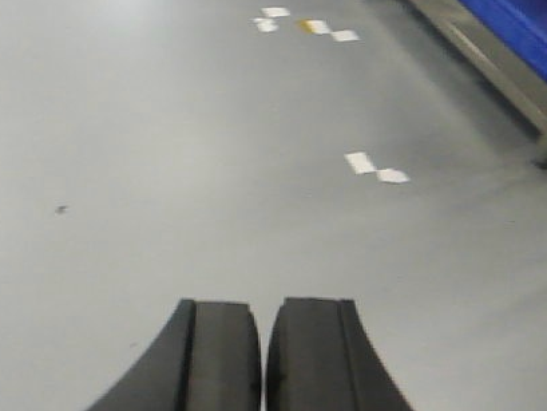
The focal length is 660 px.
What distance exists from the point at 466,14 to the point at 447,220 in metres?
0.653

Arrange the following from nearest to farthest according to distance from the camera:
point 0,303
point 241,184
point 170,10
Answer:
point 0,303 < point 241,184 < point 170,10

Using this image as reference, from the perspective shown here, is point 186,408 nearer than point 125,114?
Yes

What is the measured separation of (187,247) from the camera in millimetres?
1353

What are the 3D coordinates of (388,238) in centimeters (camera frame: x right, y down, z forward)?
(24.5, 7.2, 142.6)

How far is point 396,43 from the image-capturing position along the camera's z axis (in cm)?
195.0

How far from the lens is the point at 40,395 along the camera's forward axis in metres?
1.096

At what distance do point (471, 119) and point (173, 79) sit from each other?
0.784 meters

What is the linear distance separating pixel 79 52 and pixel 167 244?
70.7 centimetres

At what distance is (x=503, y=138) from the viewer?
169.6 cm

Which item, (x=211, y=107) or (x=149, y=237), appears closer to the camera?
(x=149, y=237)

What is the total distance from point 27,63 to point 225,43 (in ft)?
1.786

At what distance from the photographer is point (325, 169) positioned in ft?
5.155

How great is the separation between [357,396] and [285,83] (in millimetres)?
1715

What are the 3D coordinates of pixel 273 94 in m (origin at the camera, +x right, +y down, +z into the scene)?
(0.000, -0.293, 1.740)

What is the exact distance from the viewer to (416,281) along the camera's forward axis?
53.19 inches

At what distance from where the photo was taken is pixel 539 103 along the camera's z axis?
62.38 inches

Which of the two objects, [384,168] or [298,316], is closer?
[298,316]

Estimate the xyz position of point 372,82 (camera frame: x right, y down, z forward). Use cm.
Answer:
(27.0, -33.7, 181.8)

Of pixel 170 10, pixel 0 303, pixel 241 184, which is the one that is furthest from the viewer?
pixel 170 10

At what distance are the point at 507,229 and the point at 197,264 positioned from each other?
68.7 centimetres

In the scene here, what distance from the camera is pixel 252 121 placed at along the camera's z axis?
5.456 ft

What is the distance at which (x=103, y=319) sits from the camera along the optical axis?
1.204 meters
